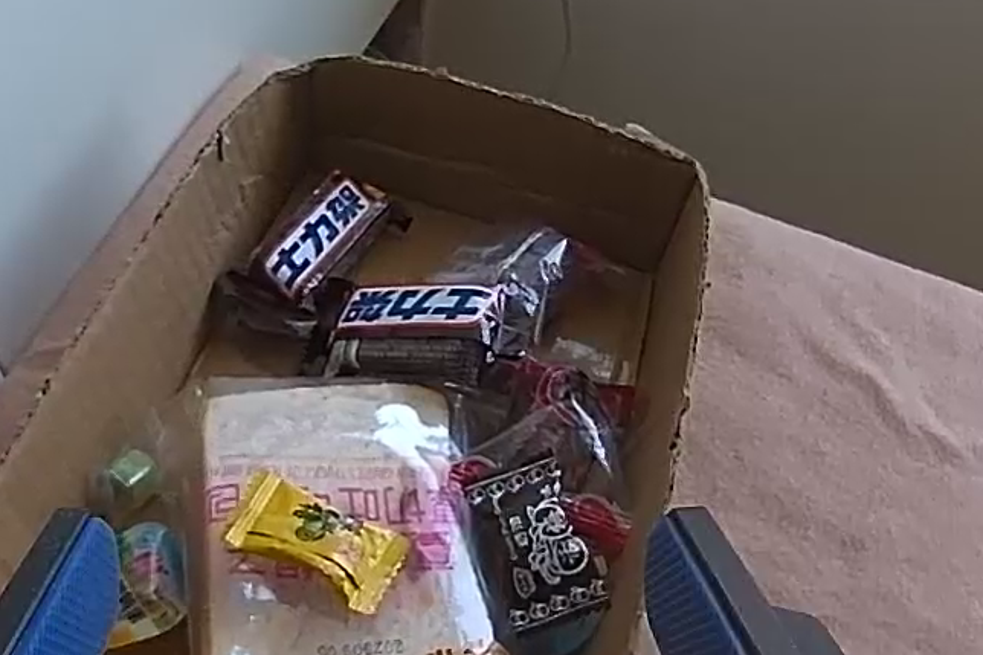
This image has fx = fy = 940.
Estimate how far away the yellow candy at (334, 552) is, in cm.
25.5
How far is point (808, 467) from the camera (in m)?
0.322
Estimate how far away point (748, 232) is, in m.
0.395
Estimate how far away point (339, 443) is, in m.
0.279
